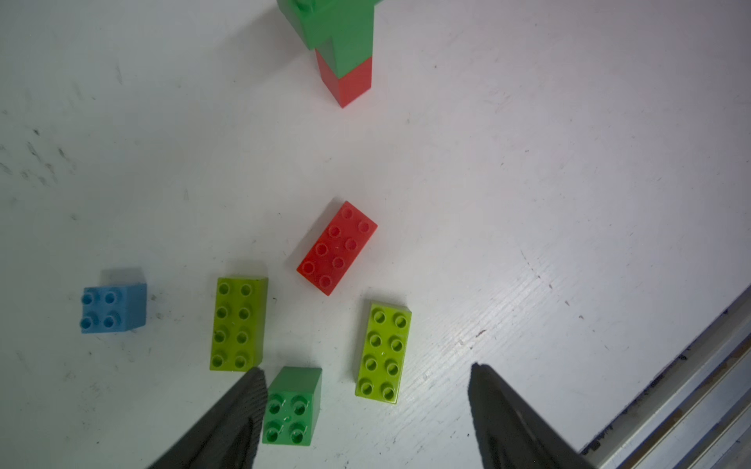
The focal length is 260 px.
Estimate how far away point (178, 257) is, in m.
0.216
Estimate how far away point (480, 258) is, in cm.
22.3
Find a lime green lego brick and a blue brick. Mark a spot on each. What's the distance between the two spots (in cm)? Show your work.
Lime green lego brick: pixel (241, 294), depth ≈ 19.2 cm
Blue brick: pixel (113, 305), depth ≈ 19.2 cm
Difference across the image ≈ 9.4 cm
Depth difference = 19.2 − 19.2 = 0.0 cm
Total distance = √(difference across the image² + depth difference²) = √(9.4² + 0.0²) = 9.4 cm
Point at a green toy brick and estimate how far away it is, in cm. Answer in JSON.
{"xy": [293, 406], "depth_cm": 16.9}
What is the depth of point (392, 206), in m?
0.225
